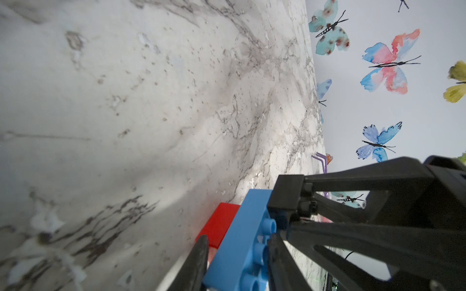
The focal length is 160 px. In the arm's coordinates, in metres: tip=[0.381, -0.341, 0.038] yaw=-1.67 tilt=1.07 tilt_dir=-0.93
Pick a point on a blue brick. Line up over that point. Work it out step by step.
Blue brick: at (252, 209)
Spot straight below the gripper: (223, 237)
Offset right in the image ≈ 0.010 m
Offset up in the image ≈ 0.015 m
Image right, in the arm's axes = (cos(yaw), sin(yaw)) = (cos(-1.67), sin(-1.67)) = (-0.099, -0.995)
Image up, in the arm's axes = (-sin(yaw), cos(yaw)) = (0.995, -0.099)
Move = offset right * image right + offset up * image up = 0.010 * (-0.099, -0.995) + 0.015 * (0.995, -0.099) = (0.014, -0.011) m
New position = tip + move = (0.381, -0.341) + (0.014, -0.011) = (0.395, -0.352) m
Distance to move = sqrt(0.014^2 + (-0.011)^2) = 0.018 m
Lined up already (within 0.02 m)? 0.018 < 0.02, so yes
